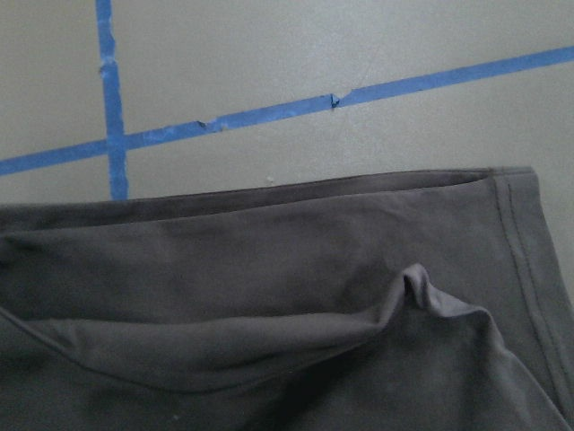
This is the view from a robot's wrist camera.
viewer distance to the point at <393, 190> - 21.5 centimeters.
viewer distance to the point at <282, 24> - 26.2 centimeters.
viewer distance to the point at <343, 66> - 24.8 centimeters.
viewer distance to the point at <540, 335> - 19.2 centimeters.
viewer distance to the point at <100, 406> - 18.1 centimeters.
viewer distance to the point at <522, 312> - 19.6 centimeters.
